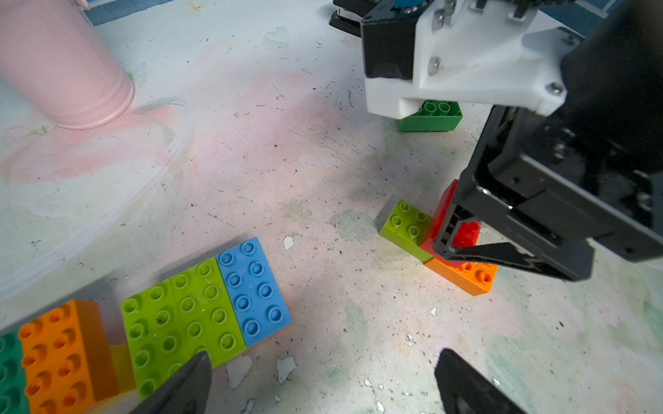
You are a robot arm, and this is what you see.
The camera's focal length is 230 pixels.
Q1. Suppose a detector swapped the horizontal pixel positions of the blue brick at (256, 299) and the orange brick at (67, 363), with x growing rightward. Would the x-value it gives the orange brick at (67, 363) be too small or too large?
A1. too large

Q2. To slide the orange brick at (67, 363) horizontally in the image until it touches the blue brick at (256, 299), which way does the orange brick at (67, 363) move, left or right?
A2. right

